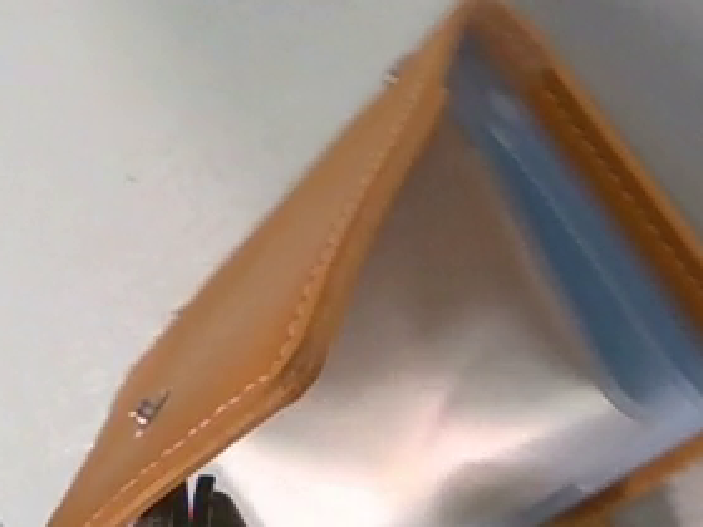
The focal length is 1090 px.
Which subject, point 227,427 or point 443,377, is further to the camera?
point 443,377

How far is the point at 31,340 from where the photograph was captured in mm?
269

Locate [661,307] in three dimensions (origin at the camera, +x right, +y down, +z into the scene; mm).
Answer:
(42, 6, 155)

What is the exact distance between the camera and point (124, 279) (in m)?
0.24

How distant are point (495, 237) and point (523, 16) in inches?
1.31

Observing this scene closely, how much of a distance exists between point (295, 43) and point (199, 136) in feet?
0.10

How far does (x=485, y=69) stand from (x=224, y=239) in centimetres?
7.3

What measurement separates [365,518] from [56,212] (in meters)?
0.11

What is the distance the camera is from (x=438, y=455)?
0.18 m

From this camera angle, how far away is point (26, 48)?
0.796ft

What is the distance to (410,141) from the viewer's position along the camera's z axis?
0.14m

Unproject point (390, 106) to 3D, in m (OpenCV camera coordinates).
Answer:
(0.005, -0.022, 0.161)

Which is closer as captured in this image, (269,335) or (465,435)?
(269,335)

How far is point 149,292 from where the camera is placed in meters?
0.24

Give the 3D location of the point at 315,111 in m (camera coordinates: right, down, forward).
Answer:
(-0.007, -0.027, 0.197)

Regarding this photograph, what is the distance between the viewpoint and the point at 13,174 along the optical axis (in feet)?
0.84

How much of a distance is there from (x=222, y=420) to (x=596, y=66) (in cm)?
8.4

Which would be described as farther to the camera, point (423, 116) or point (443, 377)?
point (443, 377)

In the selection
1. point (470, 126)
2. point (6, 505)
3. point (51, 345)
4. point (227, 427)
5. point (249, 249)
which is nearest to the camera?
point (227, 427)

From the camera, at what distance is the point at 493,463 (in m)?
0.17

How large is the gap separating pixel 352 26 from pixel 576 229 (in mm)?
56

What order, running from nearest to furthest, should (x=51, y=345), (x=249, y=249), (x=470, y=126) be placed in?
(x=470, y=126) → (x=249, y=249) → (x=51, y=345)

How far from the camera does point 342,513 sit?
0.19 metres
